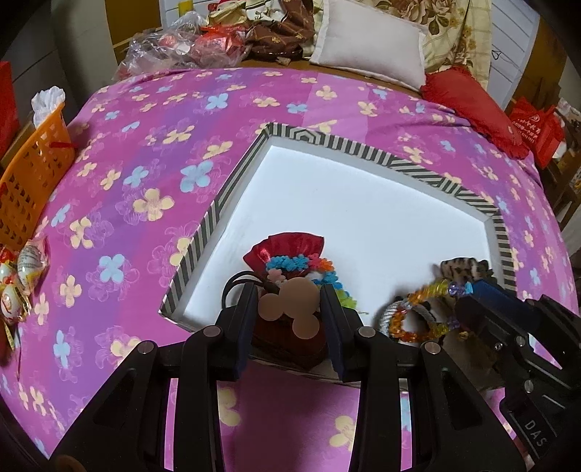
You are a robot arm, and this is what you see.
Say the depth of the pale pink mouse-head charm @ column 291, row 309. No need to be exact. Answer: about 12 centimetres
Figure out the depth difference between the surface at column 338, row 71 and the closer striped-rim white tray @ column 214, row 218
No need to be exact. Answer: about 36 centimetres
Looking at this photo, what's the depth of the red pouch @ column 287, row 249? No need to be exact. Answer: about 17 centimetres
Say how far the surface at column 150, row 327 is from the white pillow @ column 367, row 55. No need to be exact. Answer: about 82 centimetres
Not the pixel distance, the real one: how far is the striped-rim white tray @ column 214, row 218 from the surface at column 338, row 71? No need to be exact. Answer: about 65 centimetres
The pale pink mouse-head charm @ column 291, row 309 to the red pouch @ column 287, row 249, how far? No need to be exact. Answer: about 6 centimetres
From the viewpoint of this shot, is the surface at column 456, row 202 under 50 centimetres away? Answer: yep
